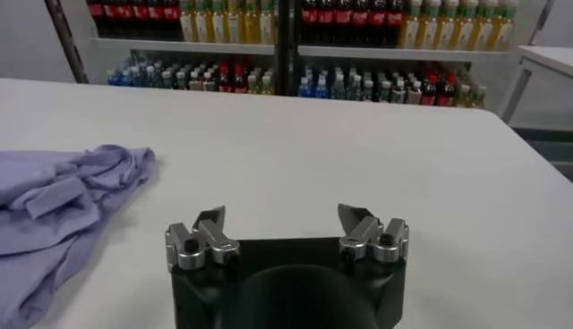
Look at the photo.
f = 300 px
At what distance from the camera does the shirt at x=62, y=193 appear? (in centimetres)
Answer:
Around 32.0 centimetres
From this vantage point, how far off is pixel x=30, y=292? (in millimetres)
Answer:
Around 250 millimetres
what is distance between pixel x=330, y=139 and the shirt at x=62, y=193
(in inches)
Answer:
Around 14.3 inches
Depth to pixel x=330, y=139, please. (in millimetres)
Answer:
Around 487 millimetres
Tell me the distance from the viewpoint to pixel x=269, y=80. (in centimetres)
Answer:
Around 144.4 centimetres
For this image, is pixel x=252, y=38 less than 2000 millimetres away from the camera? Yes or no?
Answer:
Yes
